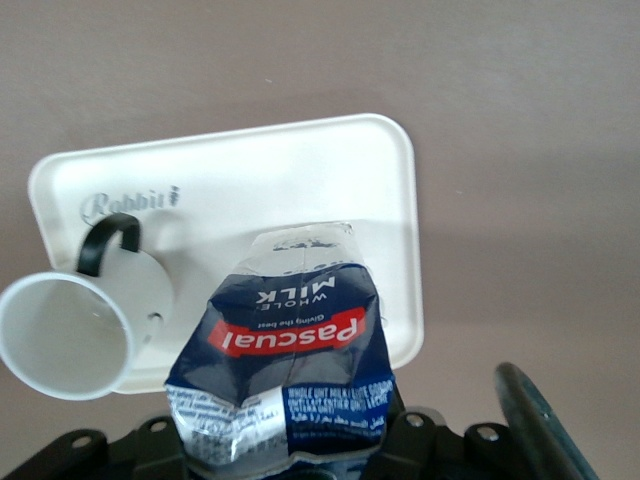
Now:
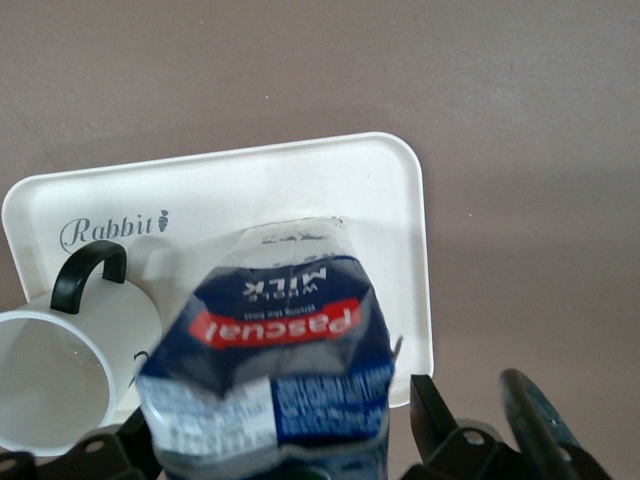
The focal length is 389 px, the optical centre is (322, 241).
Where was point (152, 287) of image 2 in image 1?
[165, 257]
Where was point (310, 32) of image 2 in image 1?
[308, 18]
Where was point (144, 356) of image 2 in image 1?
[158, 319]
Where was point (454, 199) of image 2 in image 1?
[443, 177]
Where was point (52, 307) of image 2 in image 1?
[77, 271]
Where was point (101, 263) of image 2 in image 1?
[119, 234]
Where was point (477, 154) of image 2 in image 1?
[466, 134]
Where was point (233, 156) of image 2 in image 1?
[237, 136]
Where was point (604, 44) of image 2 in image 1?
[589, 28]
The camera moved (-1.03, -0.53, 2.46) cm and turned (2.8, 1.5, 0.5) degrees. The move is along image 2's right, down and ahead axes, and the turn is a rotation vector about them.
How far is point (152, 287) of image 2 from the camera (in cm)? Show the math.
In image 1: (165, 257)
Lens distortion: small
Without the rotation = (165, 257) rotated by (-2.8, -1.5, -0.5) degrees = (153, 278)
Parallax in y = 278 − 287 = -9 px, too small to triangulate
Depth by eye ≈ 30.2 cm
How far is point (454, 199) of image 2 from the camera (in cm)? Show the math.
In image 1: (443, 177)
Lens distortion: small
Without the rotation = (443, 177) rotated by (-2.8, -1.5, -0.5) degrees = (431, 196)
Parallax in x = 431 − 454 = -23 px
Pixels from centre = 431 − 322 = 109 px
Depth = (focal length × move right − pixels from centre × move ahead) / parallax = (389 × (-1.03) − 109 × 2.46) / (-23) = (-400.67 − 268.14) / (-23) = -668.81 / (-23) = 29.1 cm
